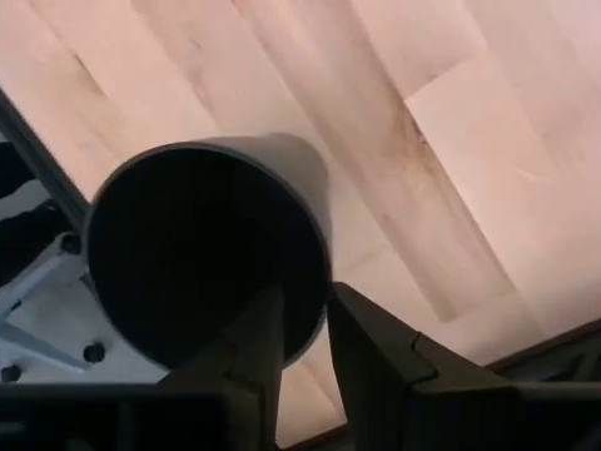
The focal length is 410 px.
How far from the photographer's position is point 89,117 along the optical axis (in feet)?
0.780

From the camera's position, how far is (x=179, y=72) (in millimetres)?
224

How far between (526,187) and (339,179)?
0.098 metres

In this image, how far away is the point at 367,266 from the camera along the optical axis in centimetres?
24.6

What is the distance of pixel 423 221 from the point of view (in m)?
0.234

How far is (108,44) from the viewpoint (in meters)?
0.224

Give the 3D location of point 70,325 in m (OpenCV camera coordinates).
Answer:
(-0.687, 0.298, 1.170)

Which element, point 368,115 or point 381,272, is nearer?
point 368,115

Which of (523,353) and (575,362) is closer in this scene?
(575,362)

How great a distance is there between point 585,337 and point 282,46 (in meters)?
0.227

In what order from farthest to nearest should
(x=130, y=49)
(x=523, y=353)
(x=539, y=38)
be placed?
(x=523, y=353)
(x=130, y=49)
(x=539, y=38)

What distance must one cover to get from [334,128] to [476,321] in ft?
0.465

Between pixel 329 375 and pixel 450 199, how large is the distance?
137 millimetres

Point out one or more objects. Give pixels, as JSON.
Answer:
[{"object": "tall black cup", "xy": [207, 244]}]

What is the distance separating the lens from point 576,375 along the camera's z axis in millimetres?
222

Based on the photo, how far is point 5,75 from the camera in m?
0.236

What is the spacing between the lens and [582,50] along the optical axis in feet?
0.658

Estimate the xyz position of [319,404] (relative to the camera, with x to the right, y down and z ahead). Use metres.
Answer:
(0.013, 0.123, 0.281)
